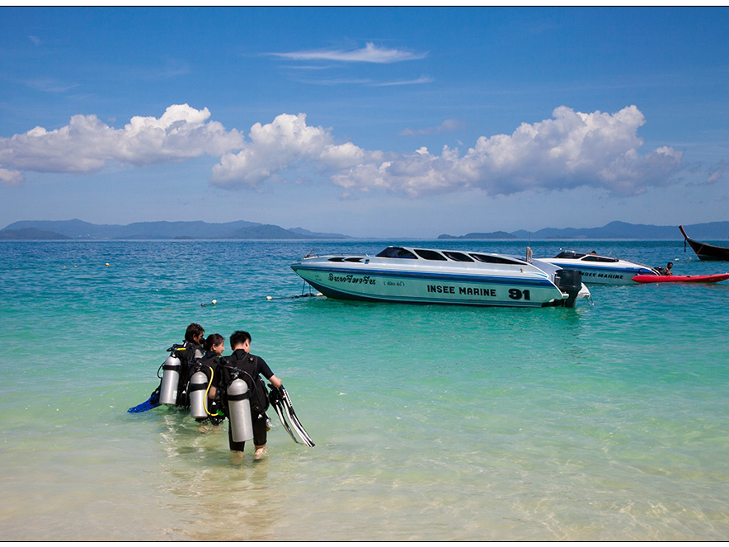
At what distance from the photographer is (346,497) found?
18.4 feet

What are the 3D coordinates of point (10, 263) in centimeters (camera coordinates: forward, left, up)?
(5132, 2951, 82)

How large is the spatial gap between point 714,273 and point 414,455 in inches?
1816

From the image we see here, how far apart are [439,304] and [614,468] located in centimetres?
1464

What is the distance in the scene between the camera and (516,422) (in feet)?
26.5

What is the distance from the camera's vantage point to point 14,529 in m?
4.95

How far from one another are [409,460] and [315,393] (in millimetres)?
3254

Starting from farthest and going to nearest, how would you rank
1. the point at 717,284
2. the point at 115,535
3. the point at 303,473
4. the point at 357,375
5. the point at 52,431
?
the point at 717,284, the point at 357,375, the point at 52,431, the point at 303,473, the point at 115,535

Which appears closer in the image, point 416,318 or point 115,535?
point 115,535

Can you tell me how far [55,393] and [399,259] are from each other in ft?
45.5

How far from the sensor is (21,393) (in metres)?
9.33

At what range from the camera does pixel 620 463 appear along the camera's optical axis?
6.60 meters

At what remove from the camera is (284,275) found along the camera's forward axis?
40115mm

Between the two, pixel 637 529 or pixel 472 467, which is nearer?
pixel 637 529

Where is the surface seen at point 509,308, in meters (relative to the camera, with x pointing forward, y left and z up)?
(20.78, -4.87, -1.17)

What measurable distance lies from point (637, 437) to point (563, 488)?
84.0 inches

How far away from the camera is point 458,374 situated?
36.5ft

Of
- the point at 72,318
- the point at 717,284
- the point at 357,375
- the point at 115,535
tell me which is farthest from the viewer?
the point at 717,284

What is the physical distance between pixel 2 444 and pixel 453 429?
17.4 feet

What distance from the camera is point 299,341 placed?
581 inches

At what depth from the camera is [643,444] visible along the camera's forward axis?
23.7ft

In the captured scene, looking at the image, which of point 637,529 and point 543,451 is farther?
point 543,451

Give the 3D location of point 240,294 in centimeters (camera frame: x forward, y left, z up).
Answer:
(2719, 548, -91)
